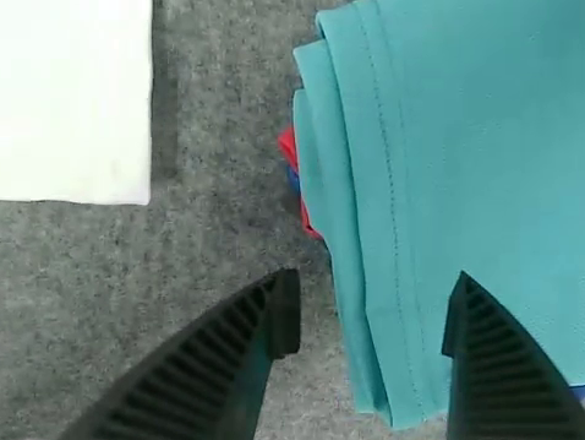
How far is the spot at (241, 130) from where the picture was taken in millimeters?
around 232 mm
Please compute the straight-line distance between the folded teal shirt near (520, 159) and the spot at (277, 262). Give it in millimeters.
around 117 mm
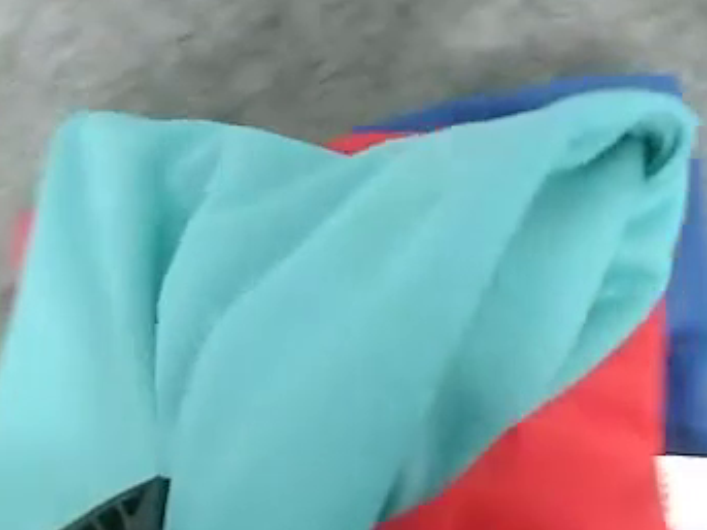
How far is the spot at (29, 174) from where the picture was taken in millimeters?
around 266 mm
Please compute the straight-line distance between the spot at (297, 79) and the spot at (29, 174). Give it in millimeters.
around 82 mm
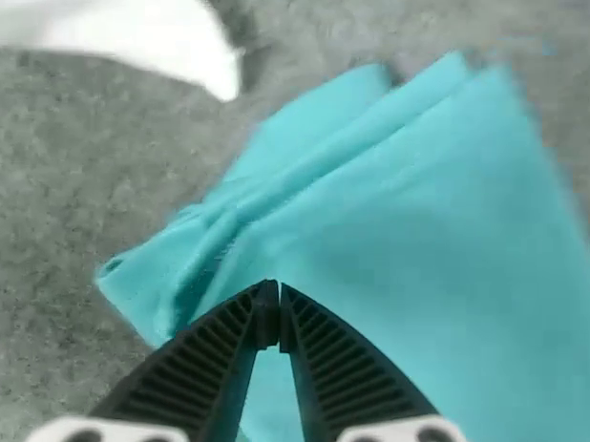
How far is the teal shirt near (421, 233) from where the picture was taken in millimeters?
around 161 mm
Please compute the straight-line distance between the spot at (538, 144) and the teal shirt near (421, 233). Give it in millimeters.
around 53 mm
